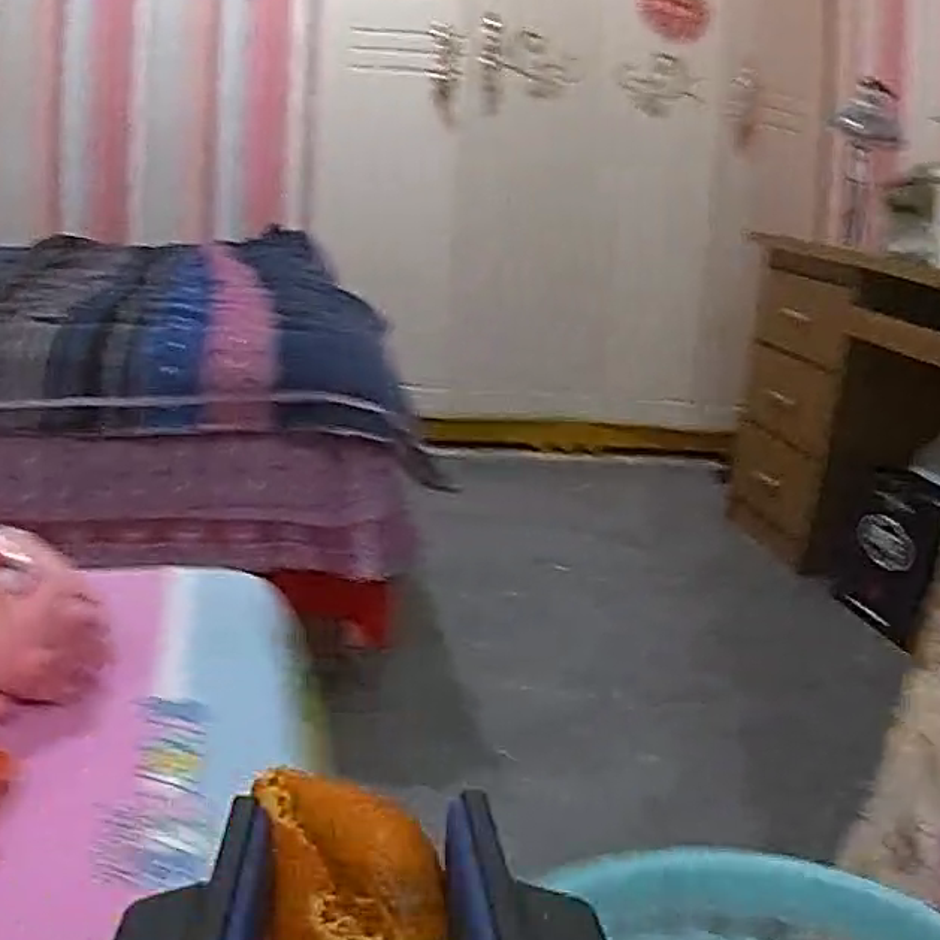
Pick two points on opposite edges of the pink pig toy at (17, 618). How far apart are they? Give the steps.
True span ≈ 9.1 cm
Endpoints: (17, 529), (17, 709)
Apparent span = 709 - 529 = 180 px
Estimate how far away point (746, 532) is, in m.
2.166
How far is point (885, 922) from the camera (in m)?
0.310
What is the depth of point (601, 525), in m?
2.143
